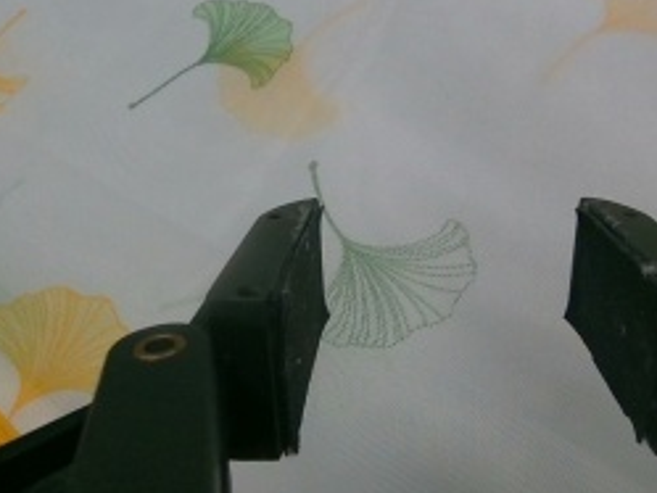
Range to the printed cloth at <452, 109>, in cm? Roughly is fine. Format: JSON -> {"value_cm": 17}
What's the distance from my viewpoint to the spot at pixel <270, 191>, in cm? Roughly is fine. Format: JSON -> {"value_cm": 18}
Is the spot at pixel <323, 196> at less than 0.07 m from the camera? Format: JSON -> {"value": false}
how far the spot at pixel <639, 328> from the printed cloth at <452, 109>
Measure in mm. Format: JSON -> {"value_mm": 112}
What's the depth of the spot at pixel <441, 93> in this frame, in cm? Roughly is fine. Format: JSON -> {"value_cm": 17}
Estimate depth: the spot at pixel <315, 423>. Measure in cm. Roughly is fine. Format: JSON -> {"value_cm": 15}
